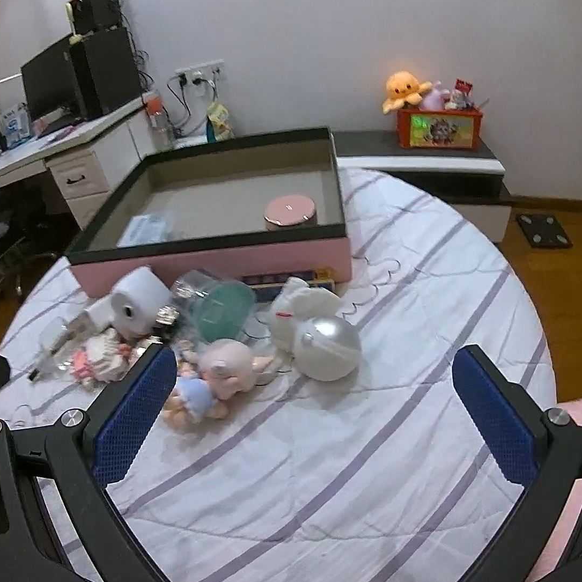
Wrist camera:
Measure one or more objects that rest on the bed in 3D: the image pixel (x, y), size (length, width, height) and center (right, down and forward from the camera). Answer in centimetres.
silver ball: [327, 348]; [4.0, 3.1, 3.9]; [2.3, 4.2, 21.1] cm

